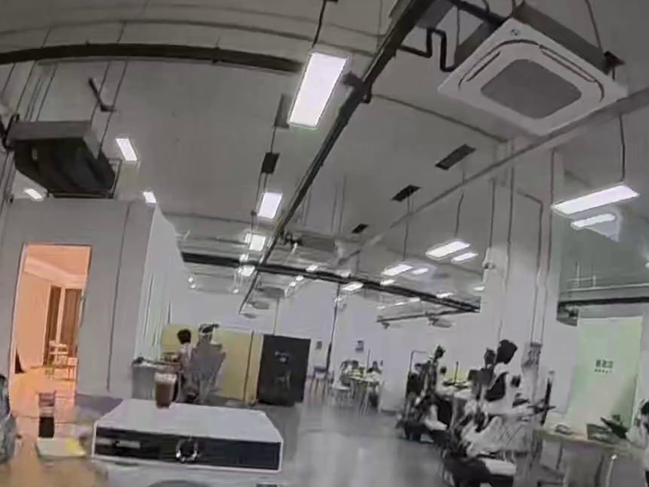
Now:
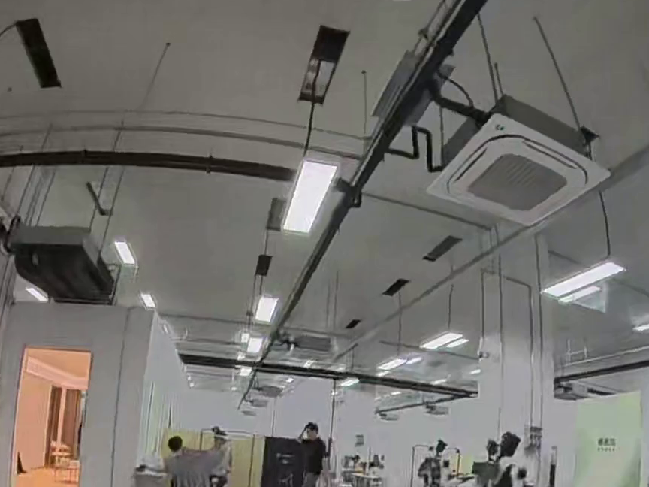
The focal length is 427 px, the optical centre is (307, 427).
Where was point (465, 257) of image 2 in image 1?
[477, 167]
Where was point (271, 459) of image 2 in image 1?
[269, 357]
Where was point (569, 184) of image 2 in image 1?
[584, 97]
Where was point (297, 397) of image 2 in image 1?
[300, 301]
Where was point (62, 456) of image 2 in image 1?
[61, 354]
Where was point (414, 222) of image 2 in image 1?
[427, 127]
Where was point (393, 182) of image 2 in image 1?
[407, 83]
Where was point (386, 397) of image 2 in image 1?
[390, 307]
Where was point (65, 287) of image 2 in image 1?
[65, 182]
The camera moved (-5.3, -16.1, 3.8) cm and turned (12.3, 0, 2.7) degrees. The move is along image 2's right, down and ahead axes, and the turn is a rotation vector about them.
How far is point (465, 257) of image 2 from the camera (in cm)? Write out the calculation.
In image 1: (477, 167)
Lens distortion: too large to triangulate
Estimated depth ≈ 736.0 cm
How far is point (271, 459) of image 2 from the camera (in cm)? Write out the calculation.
In image 1: (269, 357)
Lens distortion: small
Without the rotation = (269, 357) rotated by (-12.3, 0, -2.7) degrees = (268, 451)
Disparity in y = 451 - 459 = -8 px, too small to triangulate
Estimated depth ≈ 800.9 cm
